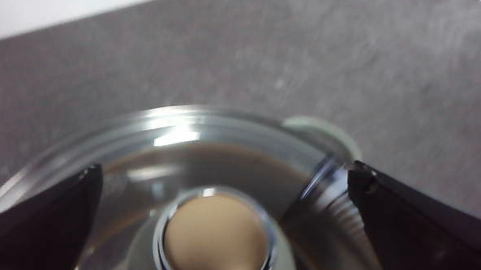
If I'm looking through this camera, how far away is the knob @ (214,242)?
Approximately 14.5 cm

sideways move needed to align with the knob @ (214,242)?
Left: 0.5 cm

In the wrist-mounted camera's picture, how far above or below the tool's aim does the knob @ (214,242) appear?
Down: 3.2 cm

